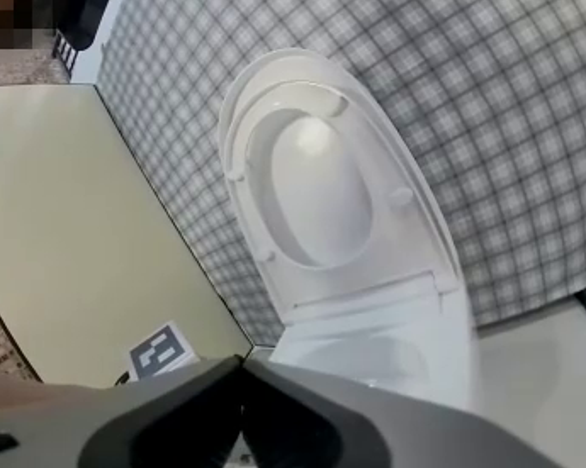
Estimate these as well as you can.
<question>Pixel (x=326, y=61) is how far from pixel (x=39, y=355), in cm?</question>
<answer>Best guess: 111.9 centimetres.</answer>
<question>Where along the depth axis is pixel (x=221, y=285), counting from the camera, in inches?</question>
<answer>Pixel (x=221, y=285) sits about 48.2 inches away.</answer>
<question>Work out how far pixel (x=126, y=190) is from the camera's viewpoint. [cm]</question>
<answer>It's about 103.3 centimetres away.</answer>
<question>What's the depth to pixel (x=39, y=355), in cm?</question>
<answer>Around 52.7 centimetres.</answer>
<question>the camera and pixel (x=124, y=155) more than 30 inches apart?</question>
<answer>yes</answer>
